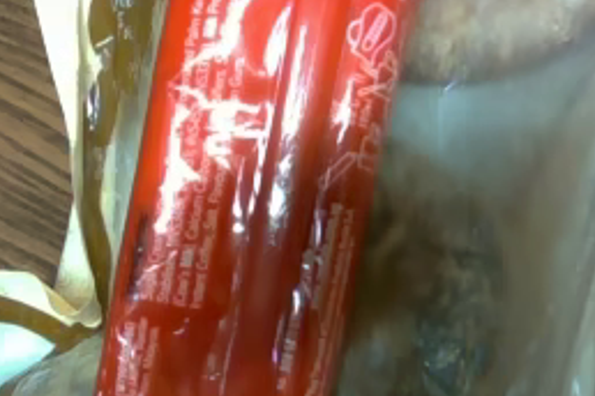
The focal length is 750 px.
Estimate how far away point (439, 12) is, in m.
0.097
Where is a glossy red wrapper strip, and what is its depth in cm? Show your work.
Position in the image: (287, 12)
Endpoints: (127, 227), (352, 278)
Apparent size = √((352 - 127)² + (278 - 227)²) = 231 px
True size ≈ 2.7 cm
Distance from the camera = focal length · true size / apparent size = 750 · 2.7 / 231 = 8.8 cm
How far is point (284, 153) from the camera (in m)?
0.087
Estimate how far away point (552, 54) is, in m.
0.092
